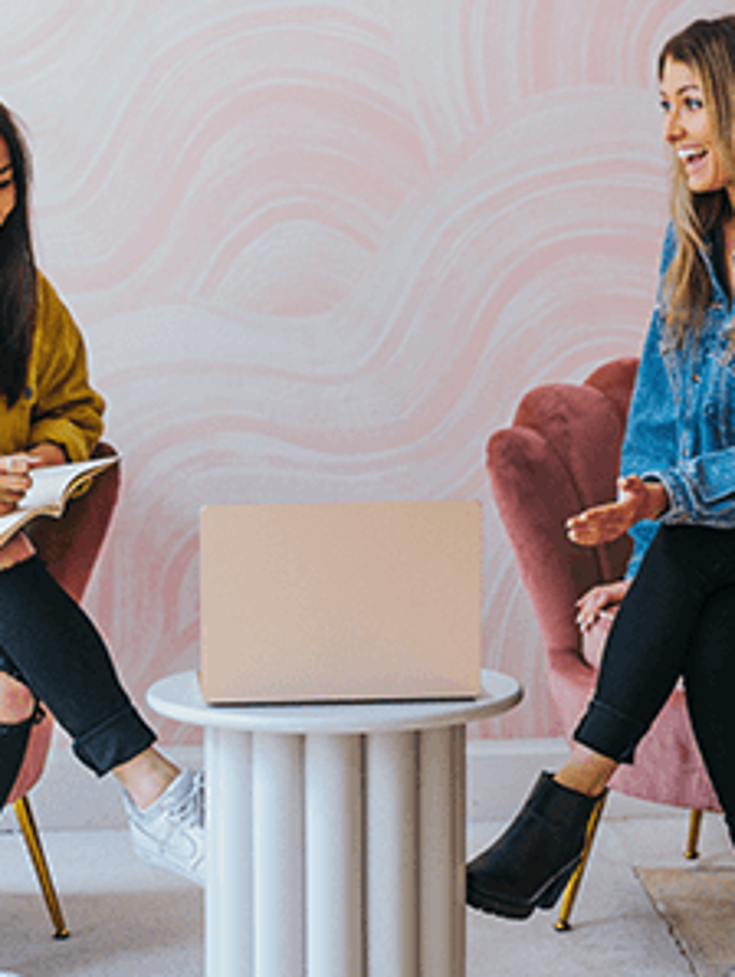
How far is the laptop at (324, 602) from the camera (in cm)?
180.3
